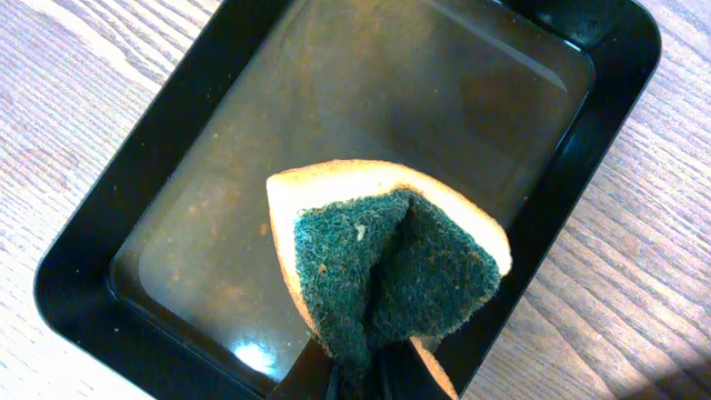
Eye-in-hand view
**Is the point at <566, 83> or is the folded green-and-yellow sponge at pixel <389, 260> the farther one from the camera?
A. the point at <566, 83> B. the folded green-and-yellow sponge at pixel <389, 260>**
A.

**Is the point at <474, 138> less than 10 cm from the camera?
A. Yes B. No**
B.

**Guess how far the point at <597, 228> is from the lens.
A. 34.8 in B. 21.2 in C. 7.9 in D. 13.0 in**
C.

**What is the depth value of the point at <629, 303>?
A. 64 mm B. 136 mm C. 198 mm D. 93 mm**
C.

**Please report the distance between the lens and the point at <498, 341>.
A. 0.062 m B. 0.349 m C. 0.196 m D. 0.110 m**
C.

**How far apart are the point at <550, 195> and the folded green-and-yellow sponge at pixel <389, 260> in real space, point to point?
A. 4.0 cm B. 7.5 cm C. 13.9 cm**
C.

